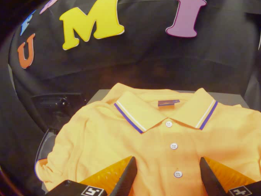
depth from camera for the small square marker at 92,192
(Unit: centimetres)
Seen from the camera, the small square marker at 92,192 lies at a depth of 6.2cm.
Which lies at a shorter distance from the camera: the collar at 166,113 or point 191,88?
Between the collar at 166,113 and point 191,88, the one that comes first in depth is the collar at 166,113.
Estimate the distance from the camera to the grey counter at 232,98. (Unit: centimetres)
The image puts the grey counter at 232,98 at a depth of 22.5cm.
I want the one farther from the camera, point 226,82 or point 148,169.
Of point 226,82 and point 148,169, the one sitting further away is point 226,82.
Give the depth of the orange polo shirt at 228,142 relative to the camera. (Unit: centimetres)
From where the picture was taken, the orange polo shirt at 228,142 is about 11.9cm away.
